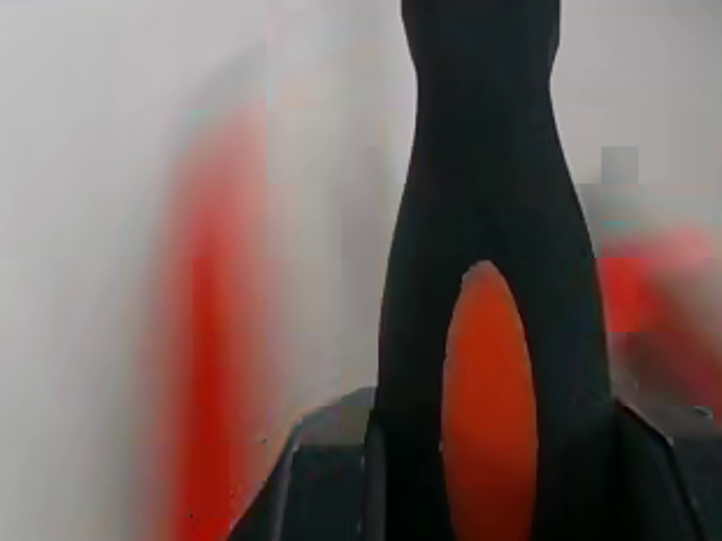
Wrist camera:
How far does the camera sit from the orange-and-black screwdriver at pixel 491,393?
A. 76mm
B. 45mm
A
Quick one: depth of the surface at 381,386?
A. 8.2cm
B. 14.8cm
A
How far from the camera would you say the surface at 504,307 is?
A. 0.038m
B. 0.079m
B
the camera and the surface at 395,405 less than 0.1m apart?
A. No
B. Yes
B
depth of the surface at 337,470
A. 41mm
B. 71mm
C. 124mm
B
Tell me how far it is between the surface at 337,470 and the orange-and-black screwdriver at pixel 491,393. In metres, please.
0.015m.
